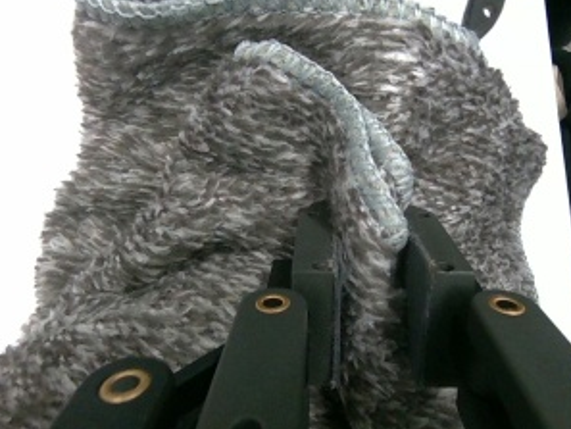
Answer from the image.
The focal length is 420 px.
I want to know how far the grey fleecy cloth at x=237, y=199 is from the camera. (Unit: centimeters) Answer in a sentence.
Along the camera's viewing axis, the grey fleecy cloth at x=237, y=199 is 10.2 cm out.
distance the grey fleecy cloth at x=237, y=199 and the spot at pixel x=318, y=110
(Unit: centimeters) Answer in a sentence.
Between the grey fleecy cloth at x=237, y=199 and the spot at pixel x=318, y=110, the distance is 2.9 cm.
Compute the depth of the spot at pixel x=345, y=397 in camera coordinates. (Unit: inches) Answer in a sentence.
From the viewpoint of this photo, the spot at pixel x=345, y=397 is 3.4 in away.
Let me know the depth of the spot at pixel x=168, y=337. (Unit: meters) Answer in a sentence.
Measured from the camera, the spot at pixel x=168, y=337 is 0.097 m away.
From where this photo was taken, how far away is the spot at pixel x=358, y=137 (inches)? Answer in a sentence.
The spot at pixel x=358, y=137 sits 3.5 in from the camera.
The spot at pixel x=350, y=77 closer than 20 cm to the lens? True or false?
true
